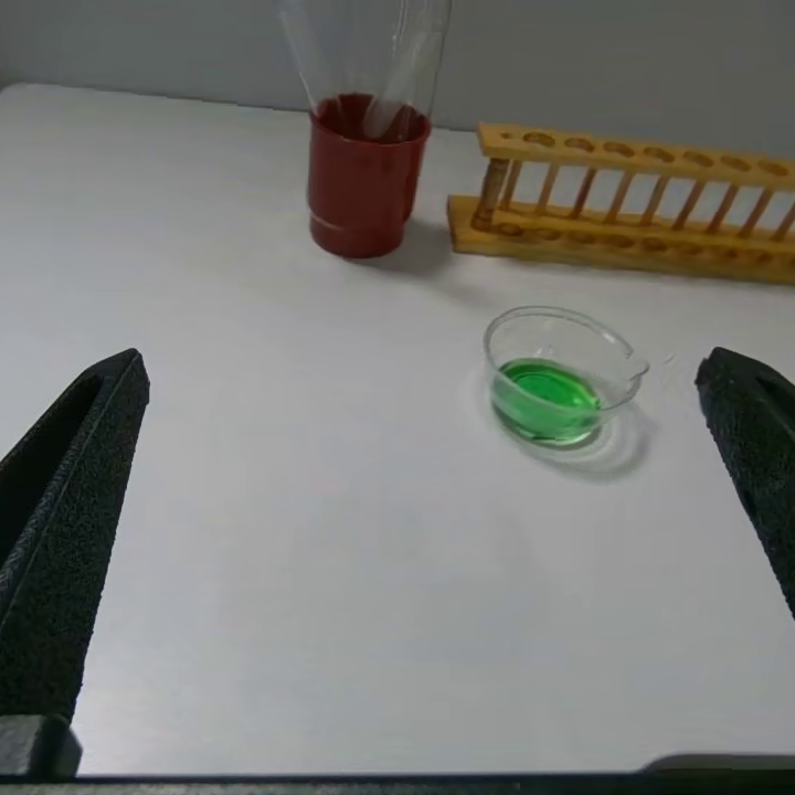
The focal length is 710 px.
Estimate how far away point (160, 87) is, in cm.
66.4
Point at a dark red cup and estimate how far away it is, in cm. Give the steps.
Position in the image: (366, 169)
Opposite edges: (310, 165), (416, 189)
Apparent span = sqrt((416 - 310)^2 + (189 - 165)^2) = 109 px
Real span ≈ 7.3 cm
Distance from the camera = focal length * real span / apparent span = 710 * 7.3 / 109 = 47.6 cm
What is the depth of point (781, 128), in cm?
69.3
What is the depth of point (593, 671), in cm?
30.2
